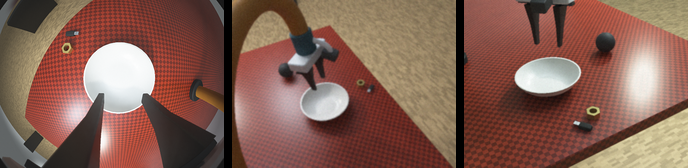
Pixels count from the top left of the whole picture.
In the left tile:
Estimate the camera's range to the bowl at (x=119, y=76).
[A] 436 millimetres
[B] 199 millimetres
B
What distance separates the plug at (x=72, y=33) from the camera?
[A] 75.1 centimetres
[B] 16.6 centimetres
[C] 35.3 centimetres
B
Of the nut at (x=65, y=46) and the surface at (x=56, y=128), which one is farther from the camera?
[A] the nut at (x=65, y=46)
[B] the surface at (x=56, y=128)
B
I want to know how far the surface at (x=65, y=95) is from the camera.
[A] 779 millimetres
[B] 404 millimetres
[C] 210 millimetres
C
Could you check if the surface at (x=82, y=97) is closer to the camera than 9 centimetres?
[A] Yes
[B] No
B
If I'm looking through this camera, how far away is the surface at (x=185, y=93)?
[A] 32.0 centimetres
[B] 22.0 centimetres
B
